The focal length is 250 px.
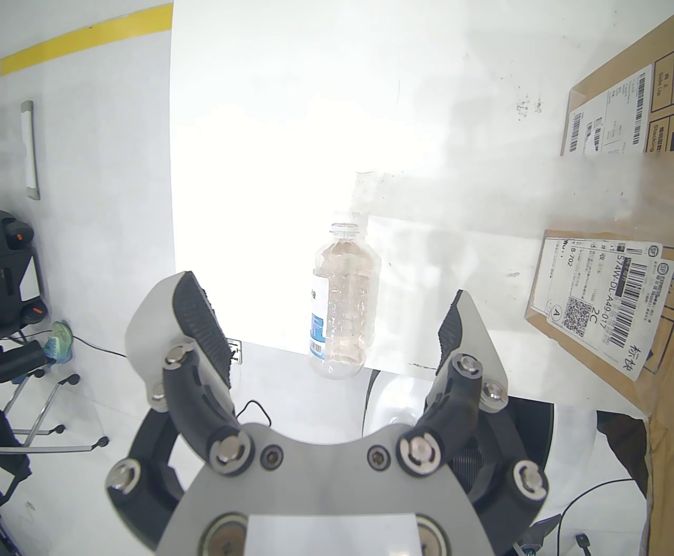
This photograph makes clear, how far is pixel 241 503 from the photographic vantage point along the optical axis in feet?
0.17

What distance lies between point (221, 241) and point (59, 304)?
163.7 cm

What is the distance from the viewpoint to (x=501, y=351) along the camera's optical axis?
0.930 feet

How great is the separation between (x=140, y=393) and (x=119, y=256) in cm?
74.2

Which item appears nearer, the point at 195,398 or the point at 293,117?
the point at 195,398

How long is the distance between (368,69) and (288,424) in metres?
1.21

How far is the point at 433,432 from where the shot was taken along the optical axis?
65 mm

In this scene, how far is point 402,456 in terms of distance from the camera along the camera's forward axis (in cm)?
5.7

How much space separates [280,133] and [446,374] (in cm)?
29.8

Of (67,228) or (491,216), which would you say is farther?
(67,228)

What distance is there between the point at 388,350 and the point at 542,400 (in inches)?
7.49

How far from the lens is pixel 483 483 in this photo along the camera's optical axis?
70 millimetres

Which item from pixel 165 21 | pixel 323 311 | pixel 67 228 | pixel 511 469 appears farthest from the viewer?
pixel 67 228

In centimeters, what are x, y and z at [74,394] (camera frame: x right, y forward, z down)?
(-158.1, 145.2, 70.9)

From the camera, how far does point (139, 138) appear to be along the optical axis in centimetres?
96.0

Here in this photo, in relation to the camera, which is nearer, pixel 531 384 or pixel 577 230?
pixel 577 230

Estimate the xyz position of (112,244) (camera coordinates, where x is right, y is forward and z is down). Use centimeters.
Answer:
(-98.5, 110.6, -16.5)

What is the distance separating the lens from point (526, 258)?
0.847 ft

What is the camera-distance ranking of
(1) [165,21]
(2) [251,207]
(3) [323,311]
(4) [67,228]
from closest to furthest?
1. (3) [323,311]
2. (2) [251,207]
3. (1) [165,21]
4. (4) [67,228]

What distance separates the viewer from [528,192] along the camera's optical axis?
24.4 cm

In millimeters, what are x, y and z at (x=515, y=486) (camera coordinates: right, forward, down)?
(50, 61, 54)

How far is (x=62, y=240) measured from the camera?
45.91 inches

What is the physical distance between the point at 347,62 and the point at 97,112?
1314 mm
